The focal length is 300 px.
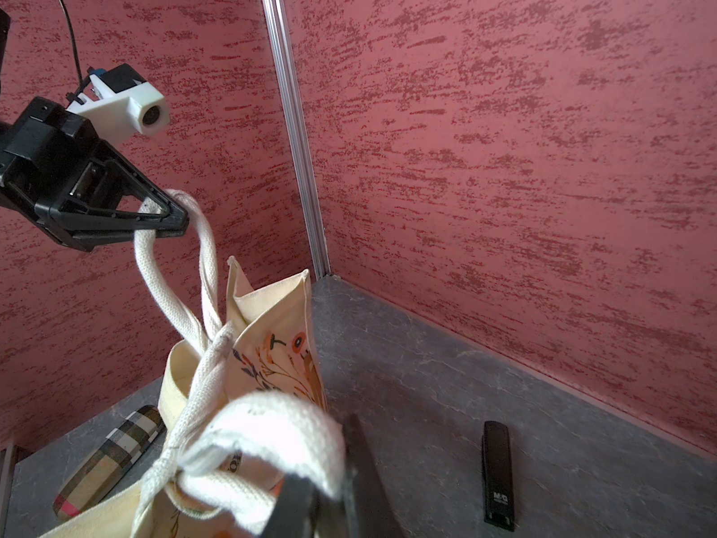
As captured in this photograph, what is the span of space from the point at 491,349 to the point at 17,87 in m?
0.85

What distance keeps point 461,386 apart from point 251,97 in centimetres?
67.5

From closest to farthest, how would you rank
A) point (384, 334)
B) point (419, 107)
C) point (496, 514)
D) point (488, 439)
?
point (496, 514), point (488, 439), point (419, 107), point (384, 334)

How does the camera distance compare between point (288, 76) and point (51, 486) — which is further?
point (288, 76)

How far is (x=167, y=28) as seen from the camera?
19.43 inches

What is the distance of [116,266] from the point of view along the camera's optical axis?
1.733 feet

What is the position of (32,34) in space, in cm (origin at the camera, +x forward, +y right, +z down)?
(37.8, -47.6, -32.0)

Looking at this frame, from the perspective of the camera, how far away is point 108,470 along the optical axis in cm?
40.9

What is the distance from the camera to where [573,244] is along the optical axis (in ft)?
1.41

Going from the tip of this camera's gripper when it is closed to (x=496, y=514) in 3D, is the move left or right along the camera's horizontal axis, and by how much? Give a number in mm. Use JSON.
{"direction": "right", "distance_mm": 158}

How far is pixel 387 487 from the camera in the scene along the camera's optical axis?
1.317 ft

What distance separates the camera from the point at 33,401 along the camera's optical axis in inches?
19.23

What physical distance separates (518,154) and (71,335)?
789 millimetres

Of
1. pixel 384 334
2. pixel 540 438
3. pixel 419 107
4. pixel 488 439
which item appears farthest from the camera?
pixel 384 334

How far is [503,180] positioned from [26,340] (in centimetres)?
80.9

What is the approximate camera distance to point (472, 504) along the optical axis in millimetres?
382

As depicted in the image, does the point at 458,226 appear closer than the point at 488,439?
No

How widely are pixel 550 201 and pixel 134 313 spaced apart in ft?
2.43

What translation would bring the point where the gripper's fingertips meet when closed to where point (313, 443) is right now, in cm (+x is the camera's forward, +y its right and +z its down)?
(-2.5, 0.1, -1.1)

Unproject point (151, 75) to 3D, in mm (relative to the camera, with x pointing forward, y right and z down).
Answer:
(494, -373, -324)

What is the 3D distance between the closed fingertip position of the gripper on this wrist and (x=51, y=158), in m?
0.24

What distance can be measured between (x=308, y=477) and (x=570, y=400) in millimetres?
541

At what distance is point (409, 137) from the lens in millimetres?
528

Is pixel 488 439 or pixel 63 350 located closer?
pixel 488 439

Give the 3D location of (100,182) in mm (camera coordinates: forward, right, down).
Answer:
(203, -193, -61)

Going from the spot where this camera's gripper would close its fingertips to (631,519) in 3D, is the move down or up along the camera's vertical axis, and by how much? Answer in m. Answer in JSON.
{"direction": "down", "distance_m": 0.202}

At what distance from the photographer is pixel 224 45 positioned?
567 mm
